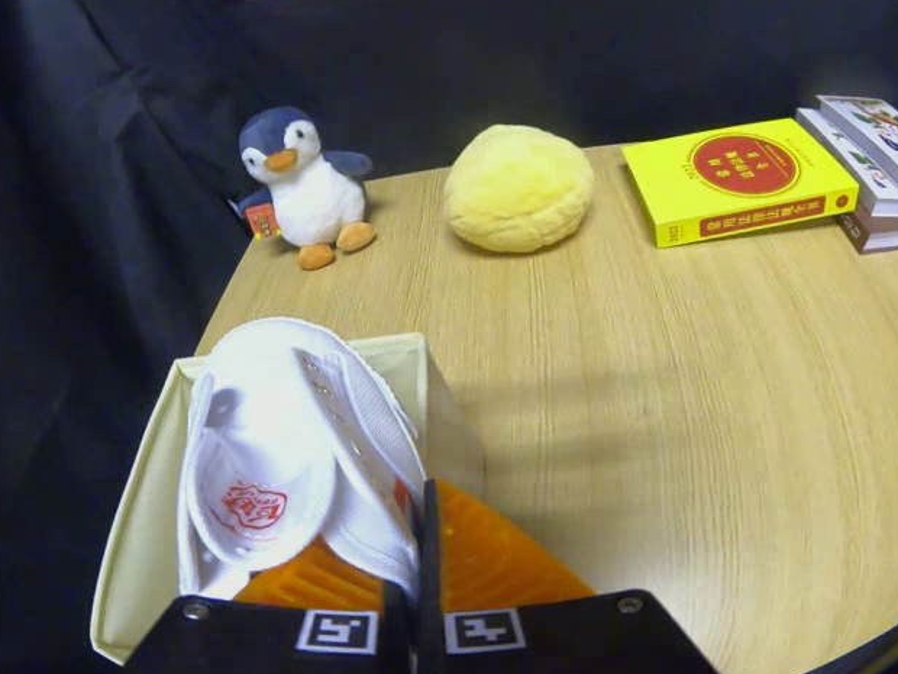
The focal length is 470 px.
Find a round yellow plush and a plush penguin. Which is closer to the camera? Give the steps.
Round yellow plush: pixel (517, 187), depth ~ 45.9 cm
Plush penguin: pixel (306, 187), depth ~ 56.7 cm
Comparison: 45.9 < 56.7
Answer: round yellow plush
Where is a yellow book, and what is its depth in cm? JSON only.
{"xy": [737, 180], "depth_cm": 43.3}
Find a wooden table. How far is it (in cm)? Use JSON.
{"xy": [714, 419], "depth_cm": 32.1}
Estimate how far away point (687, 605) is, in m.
0.218
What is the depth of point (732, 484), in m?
0.275
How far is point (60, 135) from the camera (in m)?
0.685
